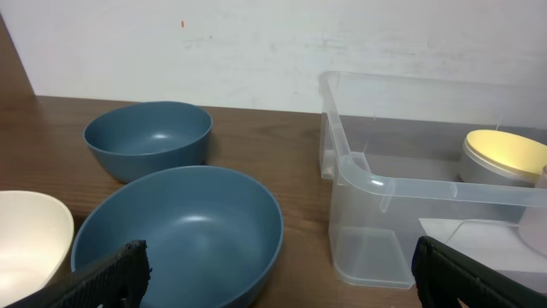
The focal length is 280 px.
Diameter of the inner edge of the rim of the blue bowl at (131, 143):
6 inches
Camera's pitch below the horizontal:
32 degrees
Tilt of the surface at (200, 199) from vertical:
19 degrees
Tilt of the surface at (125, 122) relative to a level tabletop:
79 degrees
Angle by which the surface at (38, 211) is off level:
69 degrees
